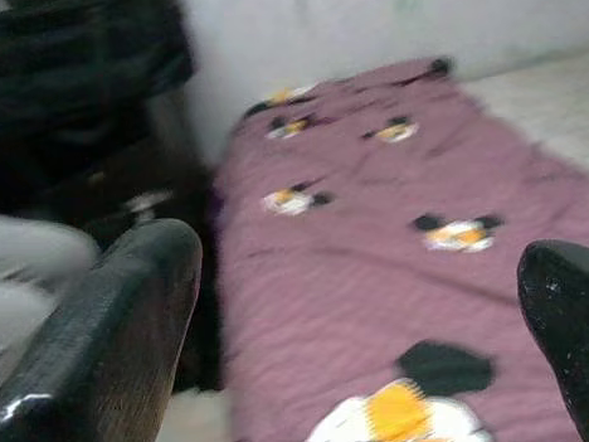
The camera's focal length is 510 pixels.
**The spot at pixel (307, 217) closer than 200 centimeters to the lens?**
yes

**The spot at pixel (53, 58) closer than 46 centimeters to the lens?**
no

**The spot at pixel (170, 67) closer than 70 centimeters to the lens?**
no

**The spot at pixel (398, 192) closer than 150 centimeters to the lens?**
yes

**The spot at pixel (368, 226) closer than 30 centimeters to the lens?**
no

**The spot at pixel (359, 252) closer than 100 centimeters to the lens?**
yes

